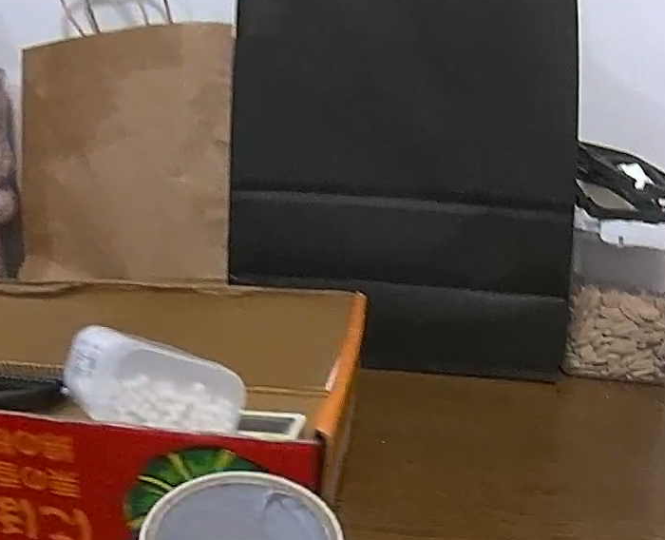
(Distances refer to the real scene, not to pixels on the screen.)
d(the point at (x=412, y=245), the point at (x=298, y=345)) - 12.1 centimetres
the point at (x=146, y=303) z-depth - 45.3 centimetres
the point at (x=546, y=364) ↔ the point at (x=561, y=142) distance - 16.3 centimetres
the point at (x=412, y=245) vs the point at (x=447, y=533) nearer - the point at (x=447, y=533)
straight-line distance the point at (x=447, y=533) to the point at (x=146, y=303) - 25.3 centimetres
